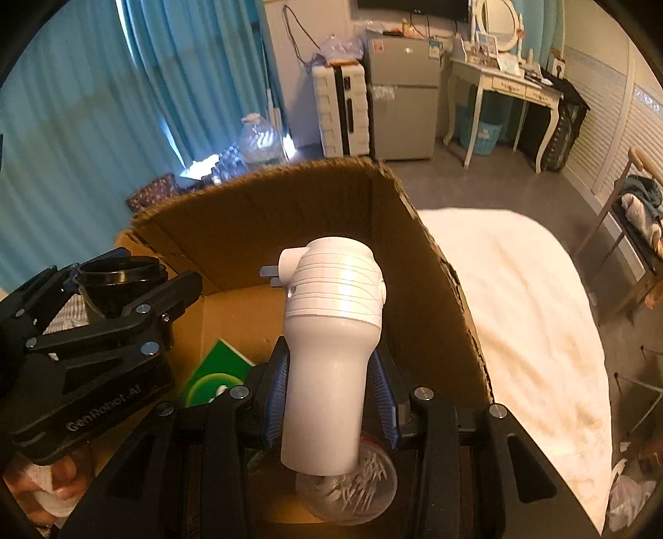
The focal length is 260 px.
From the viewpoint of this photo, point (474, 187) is 50.2 inches away.
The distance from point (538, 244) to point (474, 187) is 48.3 inches.
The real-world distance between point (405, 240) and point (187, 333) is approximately 9.2 inches.
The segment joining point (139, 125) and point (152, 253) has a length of 68.6 inches.
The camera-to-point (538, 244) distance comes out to 11.2 inches.
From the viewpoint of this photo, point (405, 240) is 5.8 inches away.
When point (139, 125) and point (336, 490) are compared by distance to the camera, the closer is point (336, 490).
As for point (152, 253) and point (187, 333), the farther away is point (187, 333).
